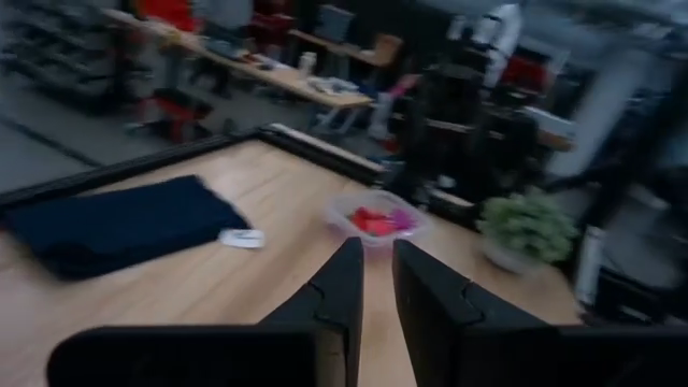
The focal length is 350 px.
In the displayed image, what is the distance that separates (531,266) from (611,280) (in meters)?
0.267

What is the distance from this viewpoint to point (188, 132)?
9.049ft

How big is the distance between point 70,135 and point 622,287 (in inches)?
117.68

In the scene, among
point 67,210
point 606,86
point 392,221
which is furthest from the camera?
point 606,86

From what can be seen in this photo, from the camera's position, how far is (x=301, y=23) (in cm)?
527.5

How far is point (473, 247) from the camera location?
685 millimetres

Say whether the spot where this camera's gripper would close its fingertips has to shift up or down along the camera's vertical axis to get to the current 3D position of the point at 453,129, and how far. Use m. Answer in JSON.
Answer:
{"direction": "up", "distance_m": 0.127}

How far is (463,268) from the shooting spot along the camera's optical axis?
1.953 feet

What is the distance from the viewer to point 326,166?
814 millimetres

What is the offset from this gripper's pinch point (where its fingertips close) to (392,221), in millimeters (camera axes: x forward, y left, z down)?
(459, -66, 22)

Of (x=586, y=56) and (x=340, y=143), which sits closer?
(x=340, y=143)

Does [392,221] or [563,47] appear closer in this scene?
[392,221]

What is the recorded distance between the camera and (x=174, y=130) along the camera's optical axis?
2.763 metres

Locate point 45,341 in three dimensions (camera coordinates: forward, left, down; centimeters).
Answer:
(26.7, 23.3, 11.2)

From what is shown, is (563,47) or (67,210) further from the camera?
(563,47)

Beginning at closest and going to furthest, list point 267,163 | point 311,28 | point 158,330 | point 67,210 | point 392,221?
point 158,330, point 67,210, point 392,221, point 267,163, point 311,28

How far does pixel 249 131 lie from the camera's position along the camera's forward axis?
31.93 inches

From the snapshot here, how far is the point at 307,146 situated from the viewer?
868 mm

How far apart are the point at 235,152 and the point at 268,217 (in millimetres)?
249

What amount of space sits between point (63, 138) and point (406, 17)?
442.4 centimetres

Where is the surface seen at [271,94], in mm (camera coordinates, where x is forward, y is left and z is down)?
(4472, 965, -1324)

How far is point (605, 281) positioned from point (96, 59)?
3320mm

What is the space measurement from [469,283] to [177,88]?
3319mm

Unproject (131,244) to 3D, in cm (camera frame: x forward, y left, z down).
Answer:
(37.0, 23.0, 5.1)

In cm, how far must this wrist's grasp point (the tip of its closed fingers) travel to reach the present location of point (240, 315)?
28.6

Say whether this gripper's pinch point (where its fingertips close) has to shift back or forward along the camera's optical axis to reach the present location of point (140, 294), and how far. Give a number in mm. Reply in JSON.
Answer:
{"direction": "forward", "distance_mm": 224}

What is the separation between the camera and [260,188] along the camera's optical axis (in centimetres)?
61.1
